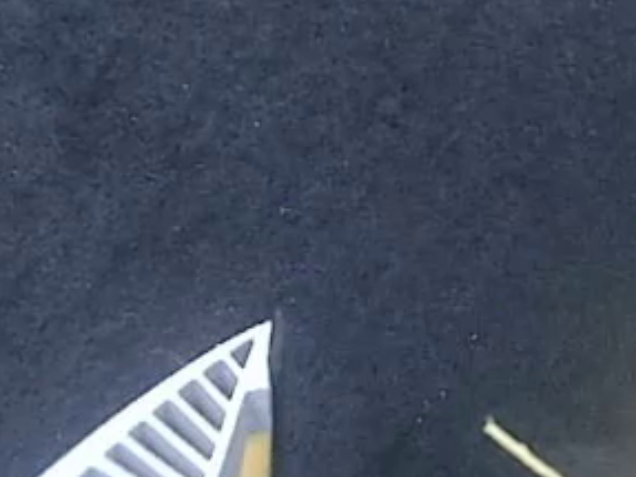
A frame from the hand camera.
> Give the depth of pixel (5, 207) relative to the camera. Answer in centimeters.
Around 19 cm
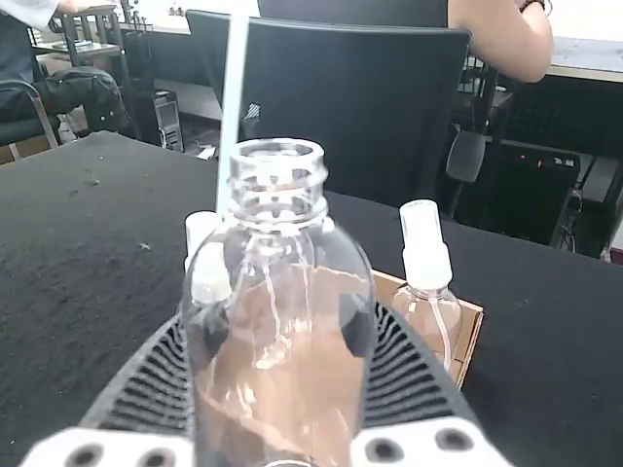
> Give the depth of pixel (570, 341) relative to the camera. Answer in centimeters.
Around 34 cm
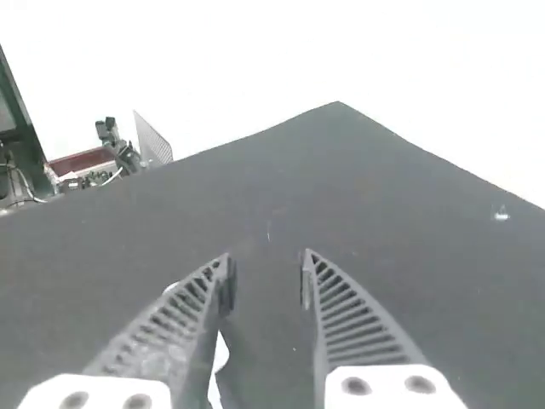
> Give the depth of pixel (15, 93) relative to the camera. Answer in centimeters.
Around 140 cm
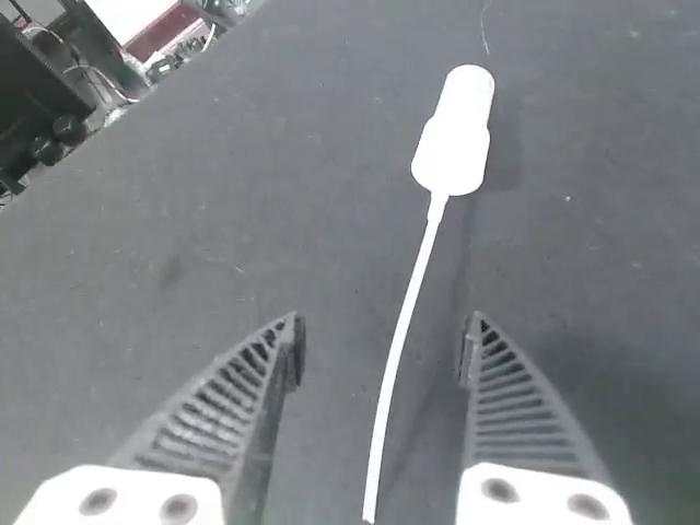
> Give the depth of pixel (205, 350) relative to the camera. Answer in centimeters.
Around 17 cm
